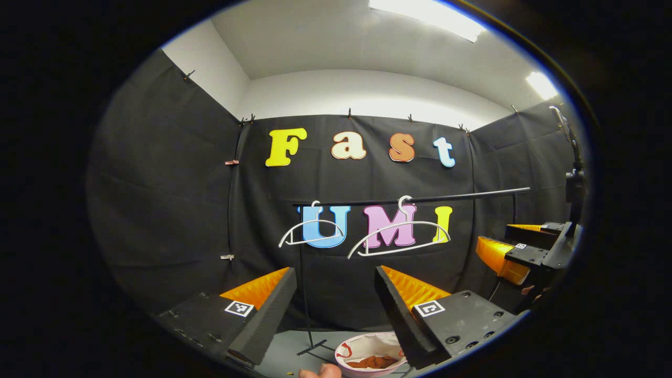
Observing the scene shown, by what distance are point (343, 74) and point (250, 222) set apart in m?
2.297

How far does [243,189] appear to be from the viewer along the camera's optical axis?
104.5cm

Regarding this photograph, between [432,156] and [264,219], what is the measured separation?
1311 millimetres

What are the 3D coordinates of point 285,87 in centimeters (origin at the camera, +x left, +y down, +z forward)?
(65.5, -156.5, 176.7)

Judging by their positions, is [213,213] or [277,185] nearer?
[213,213]

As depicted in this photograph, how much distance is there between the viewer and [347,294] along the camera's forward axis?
0.923 metres

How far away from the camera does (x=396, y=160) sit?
1118 mm

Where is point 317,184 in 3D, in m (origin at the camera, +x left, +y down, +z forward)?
(0.111, -0.054, 1.079)

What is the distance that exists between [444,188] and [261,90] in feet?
8.365

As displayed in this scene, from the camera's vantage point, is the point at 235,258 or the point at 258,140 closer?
the point at 235,258

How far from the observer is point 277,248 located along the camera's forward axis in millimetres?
1000

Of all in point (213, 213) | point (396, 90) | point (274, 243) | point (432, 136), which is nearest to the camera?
point (213, 213)

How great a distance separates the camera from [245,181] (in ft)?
3.446

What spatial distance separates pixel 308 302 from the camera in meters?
0.925

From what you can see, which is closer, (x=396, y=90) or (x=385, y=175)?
(x=385, y=175)

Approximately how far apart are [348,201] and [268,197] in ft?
1.749

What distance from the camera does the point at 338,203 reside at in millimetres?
671

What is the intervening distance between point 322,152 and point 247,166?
55.6 centimetres

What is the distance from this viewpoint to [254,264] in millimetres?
960

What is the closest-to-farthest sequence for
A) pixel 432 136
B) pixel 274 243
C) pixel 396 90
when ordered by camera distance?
1. pixel 274 243
2. pixel 432 136
3. pixel 396 90

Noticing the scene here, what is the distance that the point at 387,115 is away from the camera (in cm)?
124.9

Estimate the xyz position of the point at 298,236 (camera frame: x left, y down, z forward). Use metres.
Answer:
(0.228, 0.324, 1.011)

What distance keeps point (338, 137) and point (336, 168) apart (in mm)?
273
